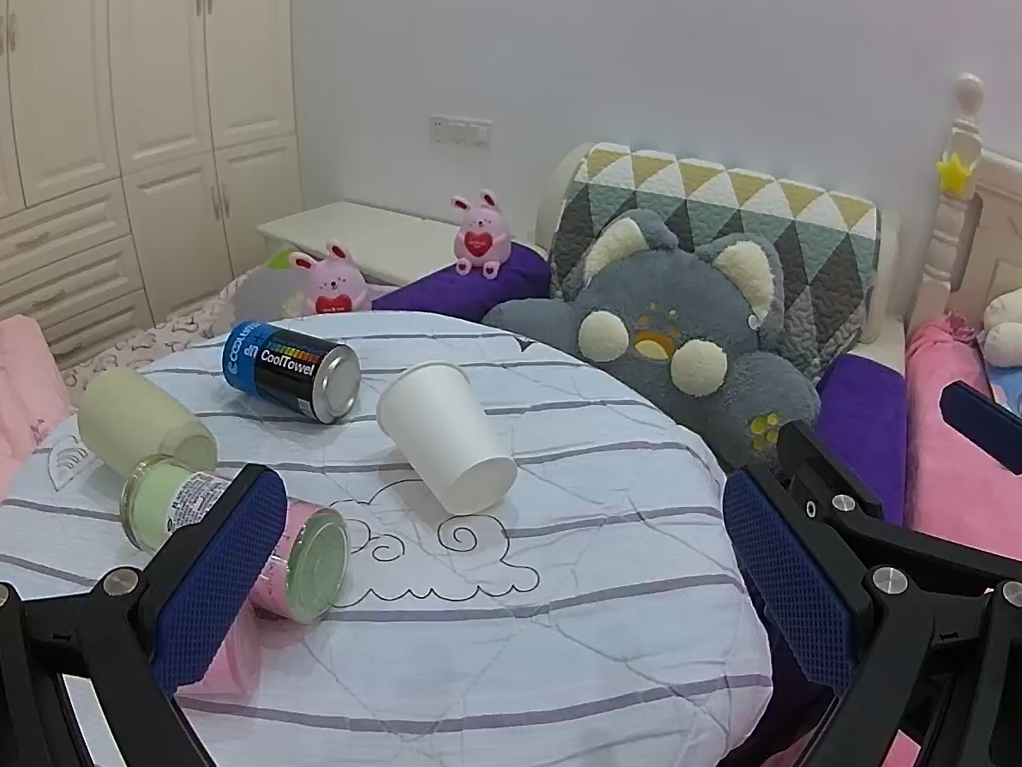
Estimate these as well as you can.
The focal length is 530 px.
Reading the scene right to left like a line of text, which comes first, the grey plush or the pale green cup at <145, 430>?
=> the grey plush
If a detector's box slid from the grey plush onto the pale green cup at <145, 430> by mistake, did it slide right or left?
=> left
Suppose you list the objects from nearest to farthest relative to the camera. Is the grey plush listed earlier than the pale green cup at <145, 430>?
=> no
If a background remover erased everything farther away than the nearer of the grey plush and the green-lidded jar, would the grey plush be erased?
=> yes
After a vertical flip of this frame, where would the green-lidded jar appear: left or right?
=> left
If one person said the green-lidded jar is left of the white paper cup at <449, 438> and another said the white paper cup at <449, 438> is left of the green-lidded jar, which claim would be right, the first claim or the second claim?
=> the first claim
